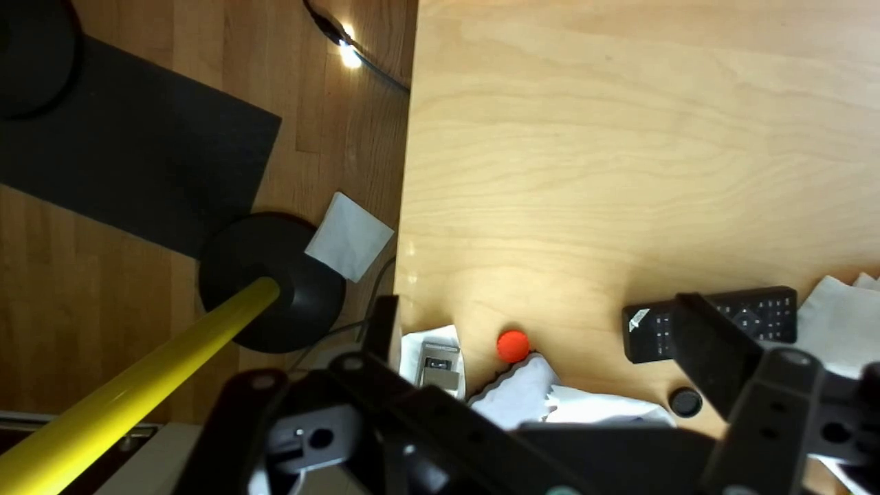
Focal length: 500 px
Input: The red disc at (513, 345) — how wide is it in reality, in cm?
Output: 3.3 cm
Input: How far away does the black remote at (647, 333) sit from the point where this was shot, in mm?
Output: 467 mm
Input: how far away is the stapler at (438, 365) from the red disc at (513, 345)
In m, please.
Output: 0.075 m
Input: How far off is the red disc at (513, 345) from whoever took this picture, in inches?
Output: 19.2 in
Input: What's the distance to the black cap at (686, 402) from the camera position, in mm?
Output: 503 mm
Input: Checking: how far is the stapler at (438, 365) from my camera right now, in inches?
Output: 18.9 in
